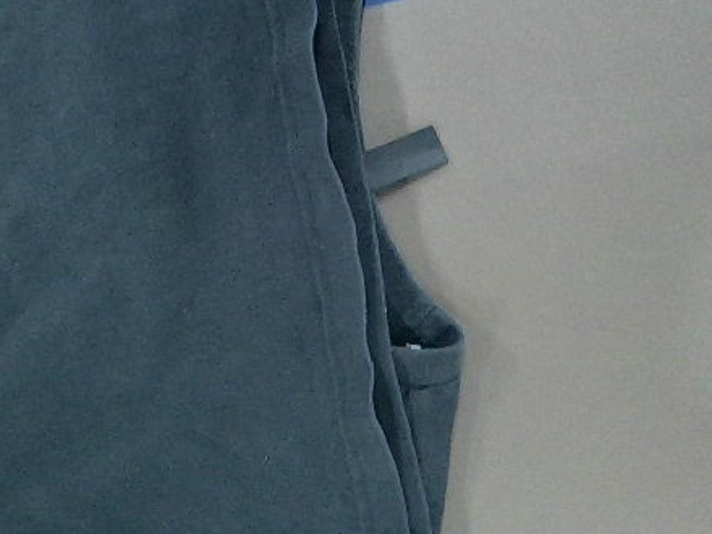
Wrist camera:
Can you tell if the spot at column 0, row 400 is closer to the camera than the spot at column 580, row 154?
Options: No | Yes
No
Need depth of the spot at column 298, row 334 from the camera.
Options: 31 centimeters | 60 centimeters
31 centimeters
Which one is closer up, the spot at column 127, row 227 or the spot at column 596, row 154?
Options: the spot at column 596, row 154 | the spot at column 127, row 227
the spot at column 596, row 154
